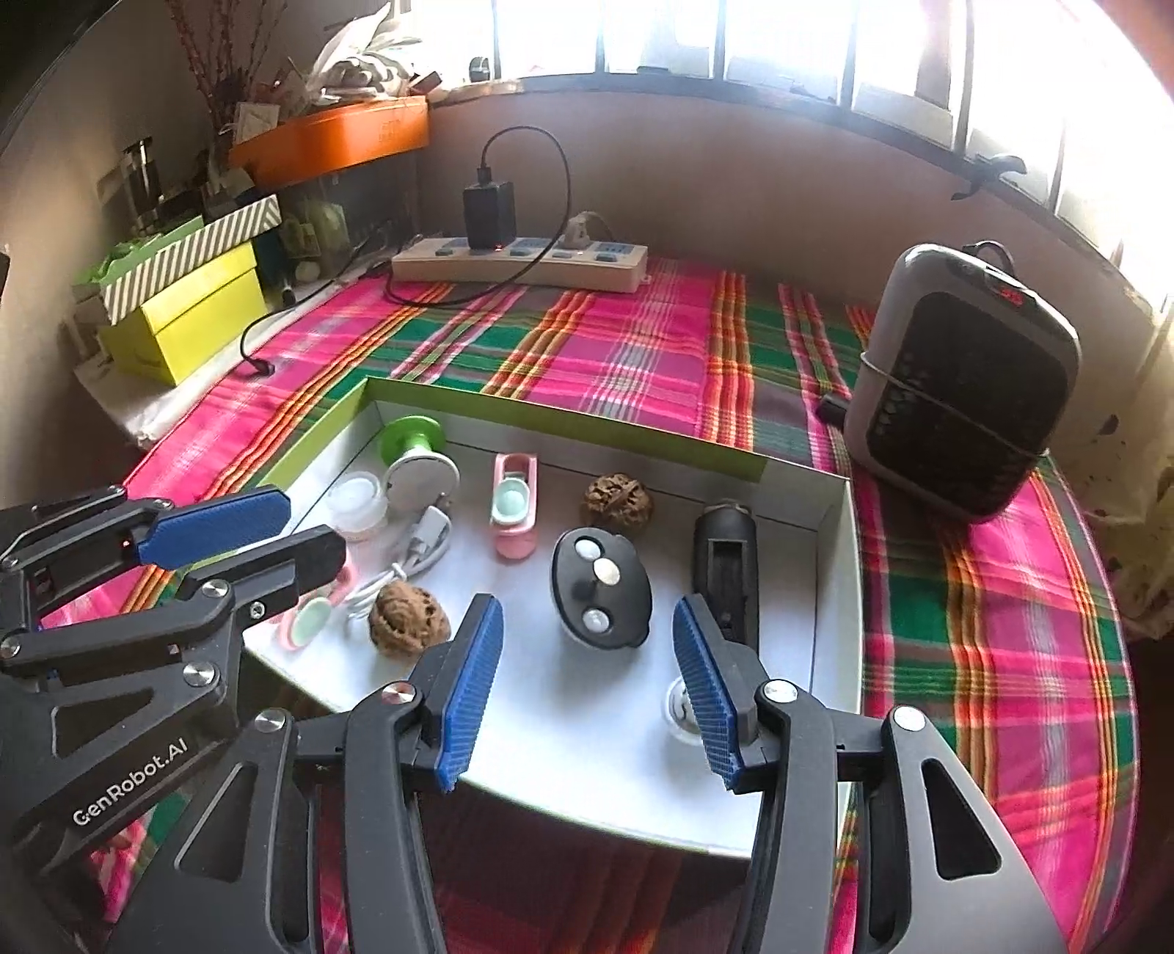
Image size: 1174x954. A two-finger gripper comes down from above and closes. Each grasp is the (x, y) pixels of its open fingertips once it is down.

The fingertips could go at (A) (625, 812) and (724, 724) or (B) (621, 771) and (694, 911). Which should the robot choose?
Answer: B

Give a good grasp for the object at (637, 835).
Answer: [[583, 863], [610, 790]]

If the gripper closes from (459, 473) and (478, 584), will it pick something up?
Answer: No

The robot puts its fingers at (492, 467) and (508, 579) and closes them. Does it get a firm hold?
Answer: Yes

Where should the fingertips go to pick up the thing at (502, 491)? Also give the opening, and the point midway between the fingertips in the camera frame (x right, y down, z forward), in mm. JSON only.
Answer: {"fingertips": [[473, 514], [562, 514]], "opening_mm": 39, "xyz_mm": [-28, 10, 192]}

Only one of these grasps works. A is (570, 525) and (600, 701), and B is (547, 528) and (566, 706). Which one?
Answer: A

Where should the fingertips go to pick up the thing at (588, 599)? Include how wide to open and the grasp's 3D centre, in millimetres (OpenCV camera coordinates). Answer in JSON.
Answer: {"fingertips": [[522, 596], [679, 608]], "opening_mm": 58, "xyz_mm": [6, 41, 163]}

